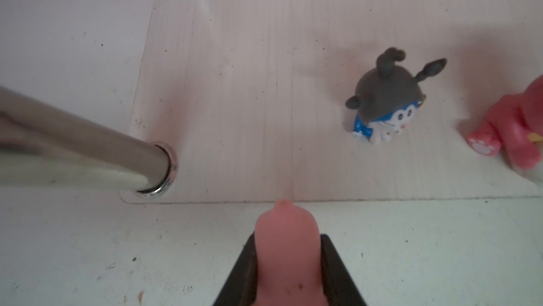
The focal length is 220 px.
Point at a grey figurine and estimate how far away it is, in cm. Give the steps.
Pixel: (387, 99)
Opposite edges: (364, 74), (418, 107)
Span in the image = √((418 - 364)² + (107 - 74)²) = 63 px
True span ≈ 2.7 cm
Distance = focal length · true span / span in the image = 220 · 2.7 / 63 = 9.4 cm
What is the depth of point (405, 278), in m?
0.17
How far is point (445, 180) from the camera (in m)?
0.12
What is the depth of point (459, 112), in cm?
13.2
